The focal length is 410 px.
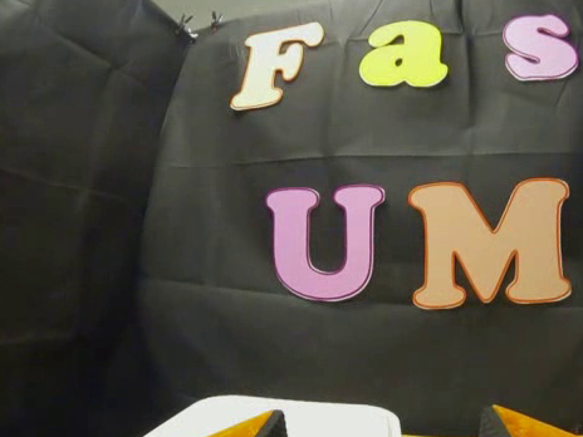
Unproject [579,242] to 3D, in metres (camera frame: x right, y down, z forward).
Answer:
(0.560, 0.056, 0.629)

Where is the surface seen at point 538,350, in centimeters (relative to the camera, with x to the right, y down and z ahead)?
(47.6, 30.8, 63.8)

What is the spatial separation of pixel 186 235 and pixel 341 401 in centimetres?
63.4

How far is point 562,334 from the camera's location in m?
0.62

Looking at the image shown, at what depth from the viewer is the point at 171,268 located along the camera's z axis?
3.597 feet

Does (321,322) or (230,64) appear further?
(230,64)

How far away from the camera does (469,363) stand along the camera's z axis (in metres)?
0.70

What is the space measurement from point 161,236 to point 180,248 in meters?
0.08

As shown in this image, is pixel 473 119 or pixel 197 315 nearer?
pixel 473 119

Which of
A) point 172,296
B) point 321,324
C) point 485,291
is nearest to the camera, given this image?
point 485,291

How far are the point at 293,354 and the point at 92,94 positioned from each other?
0.87 m

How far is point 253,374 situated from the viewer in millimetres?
943

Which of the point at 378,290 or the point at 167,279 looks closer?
the point at 378,290

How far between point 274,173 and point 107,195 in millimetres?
451

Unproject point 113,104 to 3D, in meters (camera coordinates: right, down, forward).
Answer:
(-0.492, -0.334, 0.958)

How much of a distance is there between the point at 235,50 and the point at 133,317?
0.95 meters

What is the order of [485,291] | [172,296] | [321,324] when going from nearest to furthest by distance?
[485,291] → [321,324] → [172,296]

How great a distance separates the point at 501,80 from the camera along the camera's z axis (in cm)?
76.1

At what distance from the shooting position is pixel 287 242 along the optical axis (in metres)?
0.95

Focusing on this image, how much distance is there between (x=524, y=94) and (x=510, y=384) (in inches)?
28.40

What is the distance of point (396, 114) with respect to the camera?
87.1cm

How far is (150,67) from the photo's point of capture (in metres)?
1.07

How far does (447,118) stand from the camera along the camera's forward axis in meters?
0.81
